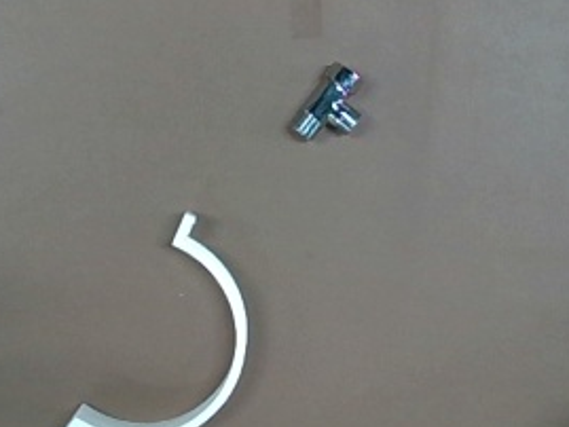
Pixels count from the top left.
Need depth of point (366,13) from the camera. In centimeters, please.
58.8 centimetres
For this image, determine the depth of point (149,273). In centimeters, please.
60.0 centimetres
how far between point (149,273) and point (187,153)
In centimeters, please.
9.3 centimetres
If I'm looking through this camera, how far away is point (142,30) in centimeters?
58.3 centimetres
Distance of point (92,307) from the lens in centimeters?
60.1 centimetres
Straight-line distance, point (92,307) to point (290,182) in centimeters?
17.3 centimetres
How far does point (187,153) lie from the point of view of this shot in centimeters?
59.3 centimetres
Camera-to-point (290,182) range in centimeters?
59.7 centimetres
